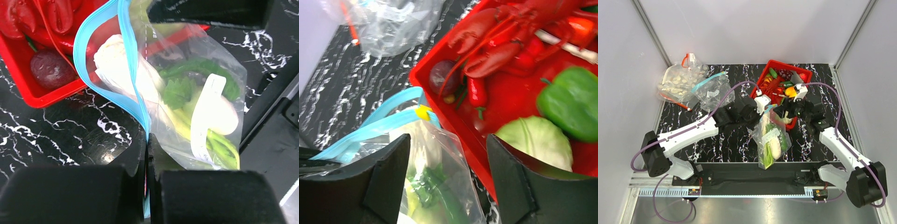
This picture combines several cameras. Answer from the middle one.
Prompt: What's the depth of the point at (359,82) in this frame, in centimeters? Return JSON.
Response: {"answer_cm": 50.7}

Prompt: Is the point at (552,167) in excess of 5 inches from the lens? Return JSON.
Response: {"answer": false}

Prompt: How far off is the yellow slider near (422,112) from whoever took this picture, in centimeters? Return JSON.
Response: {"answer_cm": 14.7}

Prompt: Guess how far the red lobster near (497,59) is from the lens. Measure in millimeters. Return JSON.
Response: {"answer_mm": 254}

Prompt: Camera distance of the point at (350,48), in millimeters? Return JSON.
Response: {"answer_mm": 572}

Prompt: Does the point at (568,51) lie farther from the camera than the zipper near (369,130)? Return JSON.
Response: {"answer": true}

